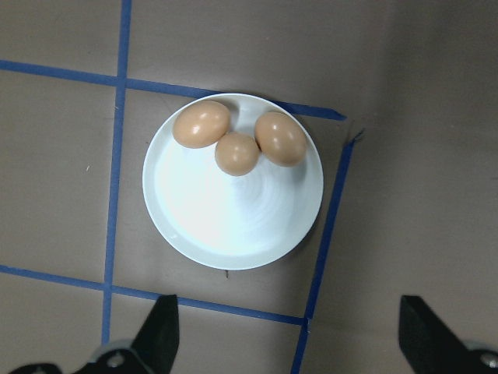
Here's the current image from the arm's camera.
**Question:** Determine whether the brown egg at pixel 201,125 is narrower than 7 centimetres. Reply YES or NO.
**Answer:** YES

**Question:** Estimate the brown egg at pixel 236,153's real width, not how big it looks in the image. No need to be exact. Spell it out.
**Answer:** four centimetres

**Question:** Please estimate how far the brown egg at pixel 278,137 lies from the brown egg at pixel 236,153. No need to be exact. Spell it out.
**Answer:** four centimetres

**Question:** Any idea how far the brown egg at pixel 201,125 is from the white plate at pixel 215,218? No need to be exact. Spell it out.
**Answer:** eleven centimetres

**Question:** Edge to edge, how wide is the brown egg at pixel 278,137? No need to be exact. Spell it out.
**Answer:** six centimetres

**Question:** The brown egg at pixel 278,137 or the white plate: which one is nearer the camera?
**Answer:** the brown egg

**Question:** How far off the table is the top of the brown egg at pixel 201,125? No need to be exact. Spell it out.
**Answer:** four centimetres

